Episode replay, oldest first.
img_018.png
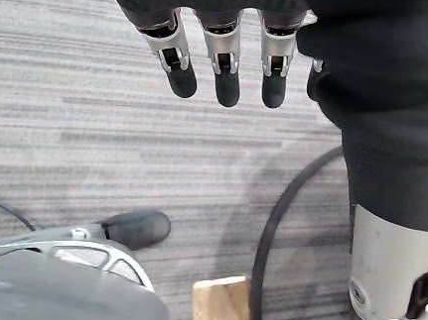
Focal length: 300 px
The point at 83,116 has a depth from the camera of 58.6 cm.
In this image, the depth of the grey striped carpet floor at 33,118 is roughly 57.5 cm.
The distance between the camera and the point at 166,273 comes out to 54.7 cm.
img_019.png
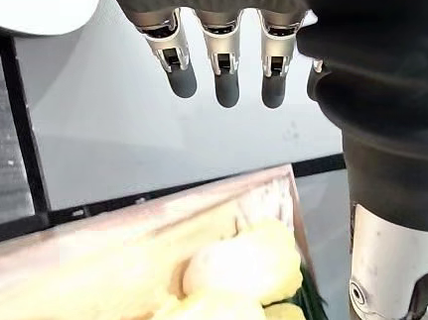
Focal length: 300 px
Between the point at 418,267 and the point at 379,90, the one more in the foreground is the point at 379,90.
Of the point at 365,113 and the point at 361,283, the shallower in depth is the point at 365,113.
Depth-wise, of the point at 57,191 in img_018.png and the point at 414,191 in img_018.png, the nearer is the point at 414,191 in img_018.png.
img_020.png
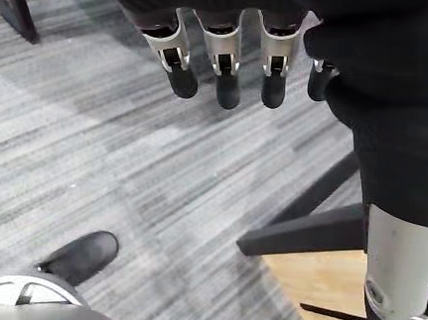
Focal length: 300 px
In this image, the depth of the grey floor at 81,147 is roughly 61.1 cm.
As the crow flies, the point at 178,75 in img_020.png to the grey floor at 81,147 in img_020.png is 49.5 cm.
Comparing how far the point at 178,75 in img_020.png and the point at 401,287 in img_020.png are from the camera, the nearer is the point at 401,287 in img_020.png.
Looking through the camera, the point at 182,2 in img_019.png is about 9.4 cm away.
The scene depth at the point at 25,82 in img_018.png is 58.6 cm.
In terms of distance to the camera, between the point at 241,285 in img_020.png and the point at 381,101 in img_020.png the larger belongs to the point at 241,285 in img_020.png.
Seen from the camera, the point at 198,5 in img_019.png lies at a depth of 9.3 cm.
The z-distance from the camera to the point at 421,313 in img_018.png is 7.4 cm.
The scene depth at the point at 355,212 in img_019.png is 9.1 cm.
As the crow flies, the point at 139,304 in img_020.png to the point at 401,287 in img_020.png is 55.8 cm.
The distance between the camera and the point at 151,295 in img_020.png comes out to 56.4 cm.
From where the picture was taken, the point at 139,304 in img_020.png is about 55.5 cm away.
